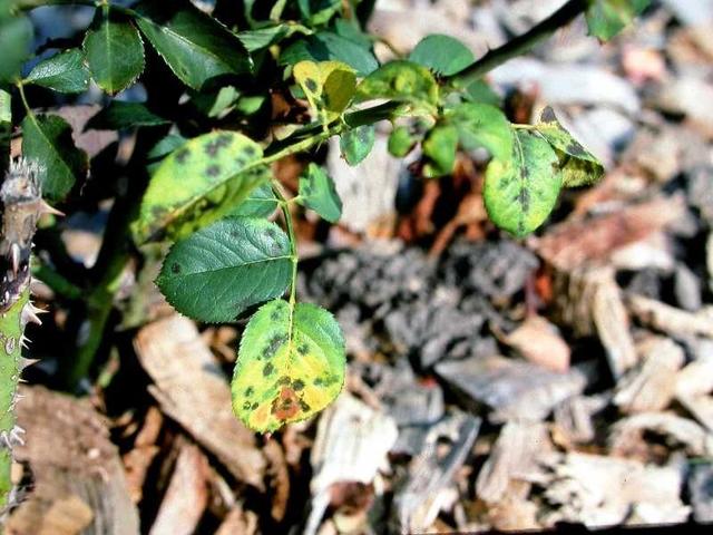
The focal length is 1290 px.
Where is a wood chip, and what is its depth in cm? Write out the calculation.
Location: (198, 394)
Edges: (152, 324), (259, 487)
Size in the image = sqrt((259 - 152)**2 + (487 - 324)**2) = 195 px
Actual size ~ 8.3 cm
Distance = focal length * actual size / size in the image = 1290 * 8.3 / 195 = 54.9 cm
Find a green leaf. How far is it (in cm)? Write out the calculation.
Location: (199, 184)
Edges: (133, 231), (256, 144)
Size in the image = sqrt((256 - 133)**2 + (231 - 144)**2) = 151 px
Actual size ~ 3.9 cm
Distance = focal length * actual size / size in the image = 1290 * 3.9 / 151 = 33.3 cm
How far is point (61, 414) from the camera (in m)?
0.529
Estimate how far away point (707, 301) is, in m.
0.666
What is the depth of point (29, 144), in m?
0.402
